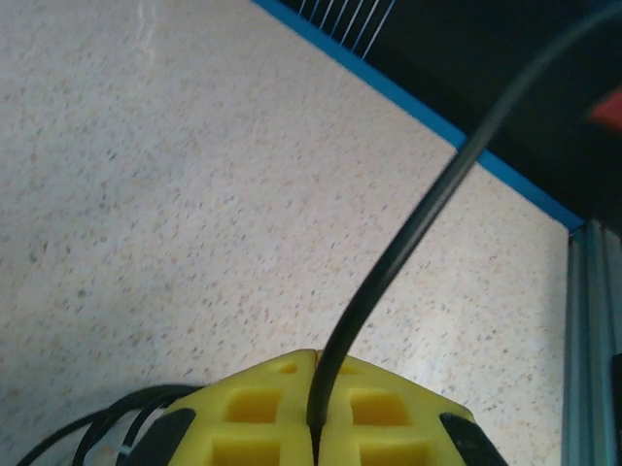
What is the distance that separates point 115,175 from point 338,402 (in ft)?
0.757

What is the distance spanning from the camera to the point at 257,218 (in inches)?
10.55

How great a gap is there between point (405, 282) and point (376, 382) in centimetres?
22.2

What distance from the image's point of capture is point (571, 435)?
26.1 cm

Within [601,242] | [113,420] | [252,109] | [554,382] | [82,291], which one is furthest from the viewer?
[601,242]

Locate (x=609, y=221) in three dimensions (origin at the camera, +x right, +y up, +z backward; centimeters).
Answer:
(38.1, 1.4, -47.6)

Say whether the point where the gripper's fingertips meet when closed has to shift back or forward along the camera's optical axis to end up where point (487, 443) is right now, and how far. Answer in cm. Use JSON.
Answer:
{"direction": "back", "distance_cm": 3.8}

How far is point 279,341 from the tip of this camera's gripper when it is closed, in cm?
13.1

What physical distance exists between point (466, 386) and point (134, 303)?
0.702ft

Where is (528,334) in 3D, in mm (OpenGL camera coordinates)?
(177, -83, -305)

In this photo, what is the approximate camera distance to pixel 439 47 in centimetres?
46.4

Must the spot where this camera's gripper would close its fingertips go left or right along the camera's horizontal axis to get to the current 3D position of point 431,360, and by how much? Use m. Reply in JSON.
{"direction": "right", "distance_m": 0.080}

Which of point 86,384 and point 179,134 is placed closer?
point 86,384

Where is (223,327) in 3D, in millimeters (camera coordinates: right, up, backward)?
(-49, -53, -211)

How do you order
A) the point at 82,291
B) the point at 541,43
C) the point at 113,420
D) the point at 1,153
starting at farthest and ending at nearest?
the point at 541,43, the point at 1,153, the point at 82,291, the point at 113,420

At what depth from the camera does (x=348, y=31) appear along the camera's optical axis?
50.7 cm

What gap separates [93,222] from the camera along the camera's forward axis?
0.218 metres

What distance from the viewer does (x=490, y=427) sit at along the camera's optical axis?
0.784ft

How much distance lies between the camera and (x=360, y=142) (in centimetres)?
37.7

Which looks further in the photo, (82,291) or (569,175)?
(569,175)

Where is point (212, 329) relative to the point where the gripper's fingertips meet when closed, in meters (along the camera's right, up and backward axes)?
(-0.056, -0.019, -0.115)

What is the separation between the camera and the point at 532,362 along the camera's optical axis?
28.8cm

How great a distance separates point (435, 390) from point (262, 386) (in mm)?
204

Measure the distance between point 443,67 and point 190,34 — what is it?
0.996ft

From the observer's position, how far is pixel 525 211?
1.396ft

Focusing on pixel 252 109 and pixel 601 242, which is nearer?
pixel 252 109

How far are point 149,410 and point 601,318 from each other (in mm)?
392
